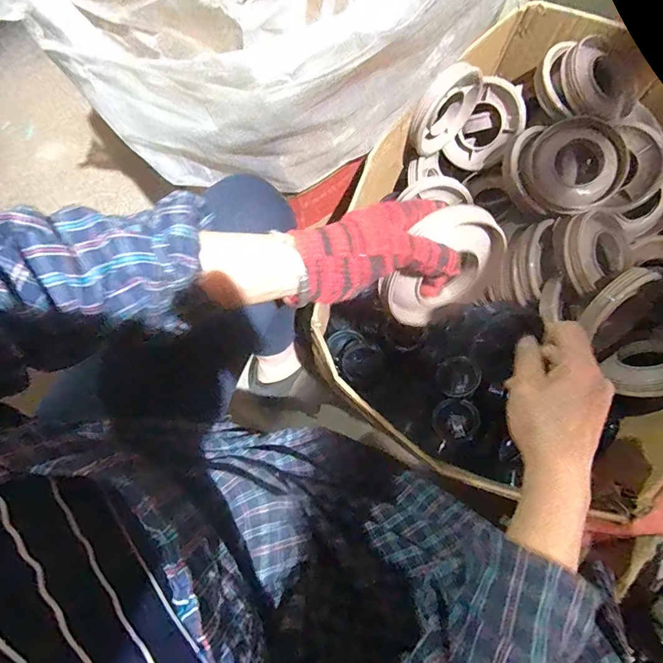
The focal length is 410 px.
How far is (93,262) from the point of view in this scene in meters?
0.27

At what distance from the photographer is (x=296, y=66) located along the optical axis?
345 millimetres

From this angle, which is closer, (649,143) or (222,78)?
(222,78)

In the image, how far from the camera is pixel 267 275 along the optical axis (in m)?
0.33

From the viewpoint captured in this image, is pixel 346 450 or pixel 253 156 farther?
pixel 346 450

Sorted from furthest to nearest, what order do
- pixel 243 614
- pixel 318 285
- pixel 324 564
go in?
pixel 324 564
pixel 318 285
pixel 243 614

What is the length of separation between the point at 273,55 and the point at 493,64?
0.50 meters

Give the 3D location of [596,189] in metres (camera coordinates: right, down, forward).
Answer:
(0.360, -0.193, 0.559)

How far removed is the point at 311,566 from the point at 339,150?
44.7 centimetres

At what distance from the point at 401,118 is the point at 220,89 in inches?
10.67

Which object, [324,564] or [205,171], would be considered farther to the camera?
[205,171]

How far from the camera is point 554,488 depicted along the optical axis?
0.29 metres

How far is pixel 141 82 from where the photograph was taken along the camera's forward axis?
1.314ft

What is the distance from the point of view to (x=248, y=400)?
81.3 cm

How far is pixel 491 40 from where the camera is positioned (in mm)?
638

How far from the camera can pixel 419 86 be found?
501mm

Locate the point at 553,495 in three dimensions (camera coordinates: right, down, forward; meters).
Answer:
(0.155, 0.115, 0.289)

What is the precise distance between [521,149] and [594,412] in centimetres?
43.7

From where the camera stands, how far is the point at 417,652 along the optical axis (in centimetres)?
27.5

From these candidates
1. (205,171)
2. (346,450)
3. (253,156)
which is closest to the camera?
(253,156)

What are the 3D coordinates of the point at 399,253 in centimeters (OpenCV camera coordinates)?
(5.3, -6.1, 32.0)

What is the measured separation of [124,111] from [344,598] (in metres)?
0.54

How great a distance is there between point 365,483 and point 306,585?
0.528 ft
